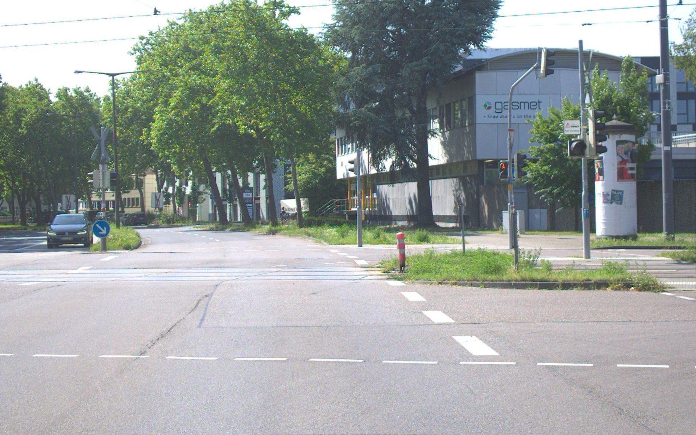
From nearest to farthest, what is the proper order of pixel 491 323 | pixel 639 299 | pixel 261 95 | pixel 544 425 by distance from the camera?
pixel 544 425 → pixel 491 323 → pixel 639 299 → pixel 261 95

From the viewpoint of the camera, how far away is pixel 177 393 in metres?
9.77

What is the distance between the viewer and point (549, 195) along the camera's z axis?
205 feet

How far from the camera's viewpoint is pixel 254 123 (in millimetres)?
70260

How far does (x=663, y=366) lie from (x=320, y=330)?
4449mm

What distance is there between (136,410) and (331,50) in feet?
179

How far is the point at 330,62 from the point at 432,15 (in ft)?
21.4

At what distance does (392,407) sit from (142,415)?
178 centimetres

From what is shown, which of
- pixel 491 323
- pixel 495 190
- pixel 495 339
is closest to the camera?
pixel 495 339

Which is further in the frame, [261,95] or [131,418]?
[261,95]

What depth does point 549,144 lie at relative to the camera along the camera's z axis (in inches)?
2629

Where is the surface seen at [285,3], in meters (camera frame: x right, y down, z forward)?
(-3.02, -10.45, 62.18)

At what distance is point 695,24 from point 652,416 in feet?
137

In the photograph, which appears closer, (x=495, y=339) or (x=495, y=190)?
(x=495, y=339)

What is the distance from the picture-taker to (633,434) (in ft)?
26.2

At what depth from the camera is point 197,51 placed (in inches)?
2950

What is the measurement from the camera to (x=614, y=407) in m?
9.05

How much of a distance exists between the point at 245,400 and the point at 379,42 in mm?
57512

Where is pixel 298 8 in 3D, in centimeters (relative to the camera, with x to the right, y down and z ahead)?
(-243, -1041, 6356)

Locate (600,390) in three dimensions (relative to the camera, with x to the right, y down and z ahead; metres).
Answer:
(2.04, 1.41, 9.93)

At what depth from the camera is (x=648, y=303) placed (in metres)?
17.2

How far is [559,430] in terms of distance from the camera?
813 centimetres

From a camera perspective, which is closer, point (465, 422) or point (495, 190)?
point (465, 422)
